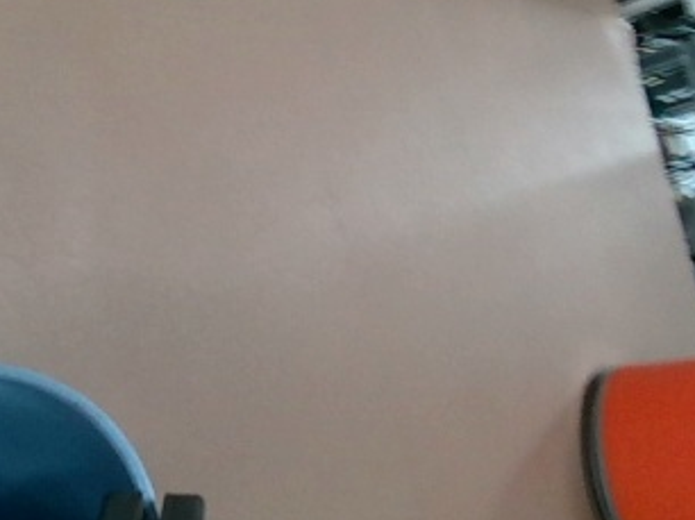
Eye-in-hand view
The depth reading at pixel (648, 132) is 1.179 m.
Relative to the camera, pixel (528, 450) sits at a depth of 0.708 m.
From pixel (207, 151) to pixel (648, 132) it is 0.836 m.
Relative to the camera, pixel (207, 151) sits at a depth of 0.482 m.
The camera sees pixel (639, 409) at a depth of 0.779 m.
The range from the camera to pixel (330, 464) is 0.507 m.
